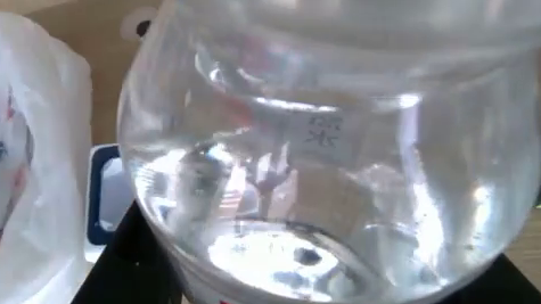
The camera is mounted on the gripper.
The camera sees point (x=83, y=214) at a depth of 31.5 cm.
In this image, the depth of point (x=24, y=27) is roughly 39.1 cm.
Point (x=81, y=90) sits 42.5 cm from the camera.
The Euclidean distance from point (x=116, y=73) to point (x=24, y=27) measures 10.7 cm.
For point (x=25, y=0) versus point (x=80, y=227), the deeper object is point (x=25, y=0).
